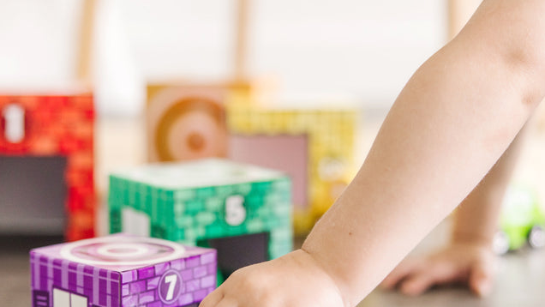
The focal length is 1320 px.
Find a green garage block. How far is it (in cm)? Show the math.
Position in the image: (206, 208)
Edges: (110, 193), (291, 220)
Size in the image = √((291 − 110)² + (220 − 193)²) = 183 px
Actual size ≈ 10.8 cm
Distance = focal length × actual size ÷ size in the image = 1320 × 10.8 ÷ 183 = 77.9 cm
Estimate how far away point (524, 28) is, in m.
0.577
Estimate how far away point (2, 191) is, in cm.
101.6
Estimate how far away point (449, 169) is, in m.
0.574
